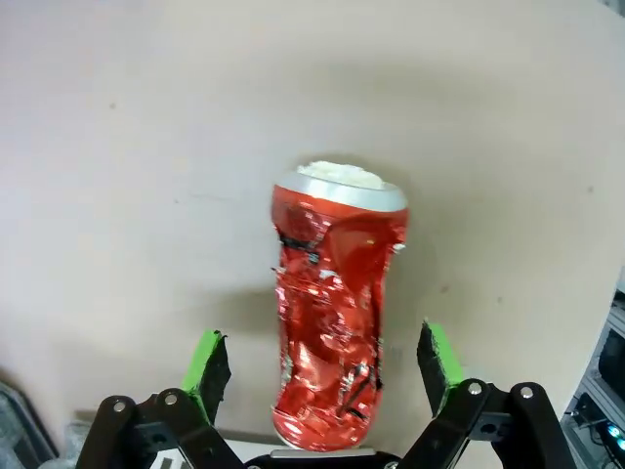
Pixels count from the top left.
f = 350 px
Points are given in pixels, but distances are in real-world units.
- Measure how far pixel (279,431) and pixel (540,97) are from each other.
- 0.209 meters
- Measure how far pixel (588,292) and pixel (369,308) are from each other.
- 0.147 meters
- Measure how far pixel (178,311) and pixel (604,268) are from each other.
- 0.253 meters
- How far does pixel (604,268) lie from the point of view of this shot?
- 0.163 meters
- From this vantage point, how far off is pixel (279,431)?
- 0.153 meters
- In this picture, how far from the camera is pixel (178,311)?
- 0.185 meters
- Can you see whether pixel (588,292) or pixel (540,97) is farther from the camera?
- Pixel (588,292)
